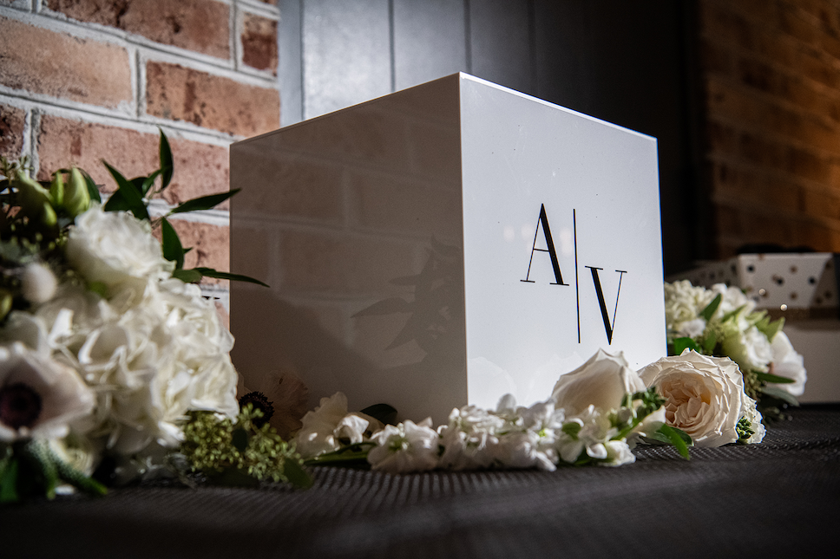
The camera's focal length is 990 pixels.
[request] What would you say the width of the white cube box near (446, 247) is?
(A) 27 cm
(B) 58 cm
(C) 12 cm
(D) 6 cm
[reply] (A) 27 cm
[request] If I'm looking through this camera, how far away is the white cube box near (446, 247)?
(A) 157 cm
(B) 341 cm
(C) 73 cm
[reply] (C) 73 cm
